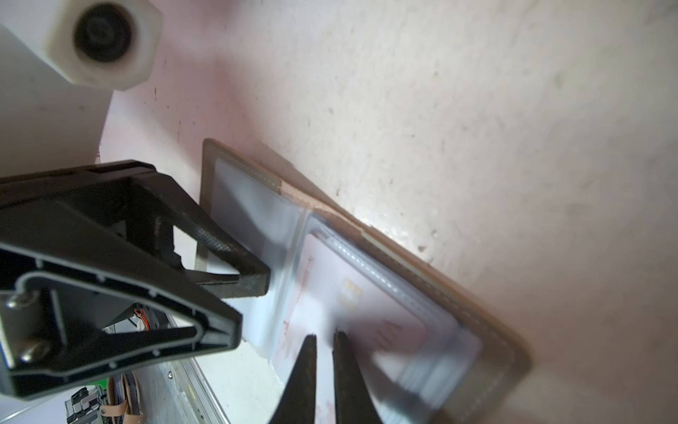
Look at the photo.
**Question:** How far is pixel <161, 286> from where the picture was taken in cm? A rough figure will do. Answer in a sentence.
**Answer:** It's 8 centimeters away.

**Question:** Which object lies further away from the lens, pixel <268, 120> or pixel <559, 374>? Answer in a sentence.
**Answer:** That's pixel <268, 120>.

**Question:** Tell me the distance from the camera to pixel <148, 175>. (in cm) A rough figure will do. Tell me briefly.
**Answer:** 12 centimeters.

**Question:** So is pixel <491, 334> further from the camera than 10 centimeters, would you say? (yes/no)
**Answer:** no

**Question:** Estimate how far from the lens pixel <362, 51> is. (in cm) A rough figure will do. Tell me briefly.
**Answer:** 8 centimeters from the camera.

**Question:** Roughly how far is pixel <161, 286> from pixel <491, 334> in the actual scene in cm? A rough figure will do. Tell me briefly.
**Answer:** Close to 10 centimeters.

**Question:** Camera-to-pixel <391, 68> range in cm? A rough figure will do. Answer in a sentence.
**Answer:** That's 7 centimeters.

